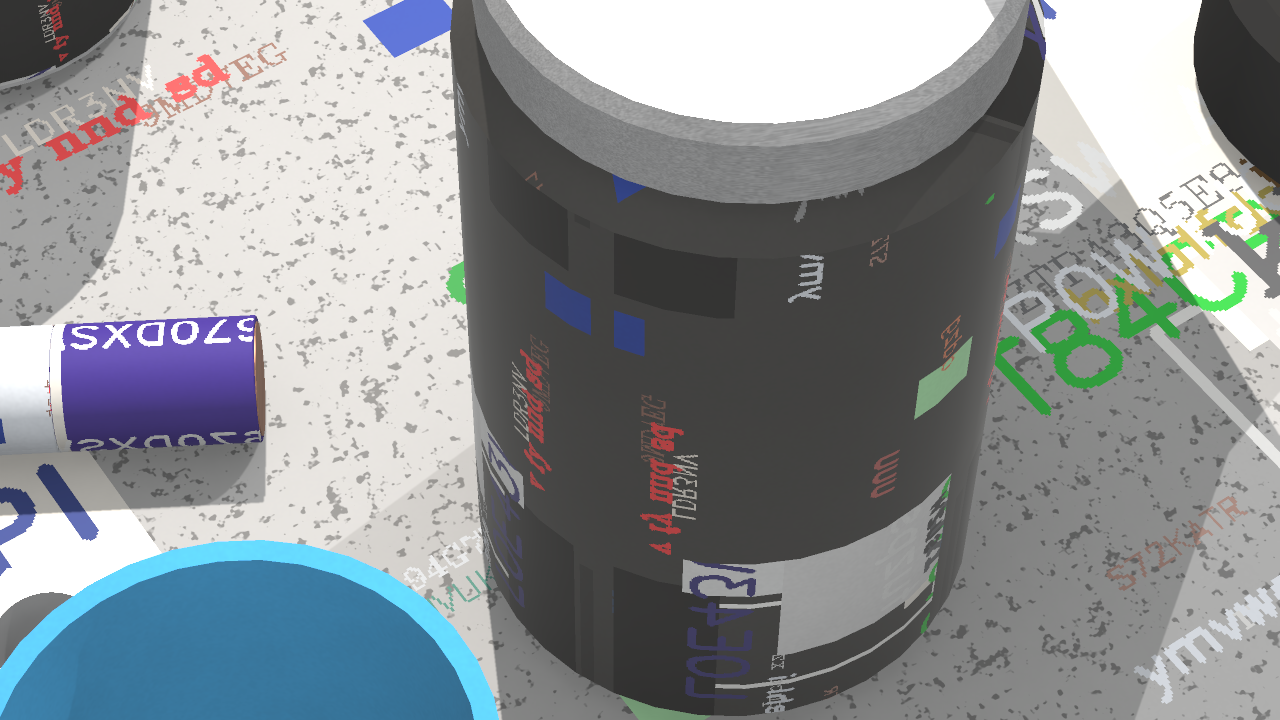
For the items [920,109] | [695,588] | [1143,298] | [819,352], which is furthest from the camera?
[1143,298]

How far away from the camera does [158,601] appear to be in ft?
1.320

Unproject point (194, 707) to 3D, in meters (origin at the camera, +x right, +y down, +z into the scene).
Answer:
(-0.059, 0.046, 0.420)

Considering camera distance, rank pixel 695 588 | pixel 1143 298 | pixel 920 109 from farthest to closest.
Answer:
pixel 1143 298
pixel 695 588
pixel 920 109

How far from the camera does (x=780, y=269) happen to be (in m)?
0.399

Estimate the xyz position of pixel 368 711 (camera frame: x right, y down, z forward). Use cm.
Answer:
(-3.6, 4.6, 41.8)

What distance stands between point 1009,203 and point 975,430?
5.4 cm

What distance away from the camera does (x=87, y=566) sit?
0.511 metres

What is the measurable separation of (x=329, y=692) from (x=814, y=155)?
98 millimetres

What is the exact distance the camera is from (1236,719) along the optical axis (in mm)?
496

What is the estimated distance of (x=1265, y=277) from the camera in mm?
548

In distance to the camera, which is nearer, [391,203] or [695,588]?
[695,588]

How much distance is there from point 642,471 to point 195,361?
0.102m

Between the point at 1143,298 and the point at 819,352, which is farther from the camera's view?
the point at 1143,298

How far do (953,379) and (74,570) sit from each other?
14.6 centimetres

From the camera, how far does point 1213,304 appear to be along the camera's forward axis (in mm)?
544

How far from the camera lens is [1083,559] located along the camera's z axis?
51.4 centimetres

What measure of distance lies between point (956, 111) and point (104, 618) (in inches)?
4.89

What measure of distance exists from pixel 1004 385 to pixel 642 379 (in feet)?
0.419

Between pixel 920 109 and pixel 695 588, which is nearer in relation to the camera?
pixel 920 109

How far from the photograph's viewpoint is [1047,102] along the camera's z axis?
571mm

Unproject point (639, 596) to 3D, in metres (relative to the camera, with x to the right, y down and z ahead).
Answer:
(0.000, 0.035, 0.466)

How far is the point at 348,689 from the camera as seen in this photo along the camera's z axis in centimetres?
41.7
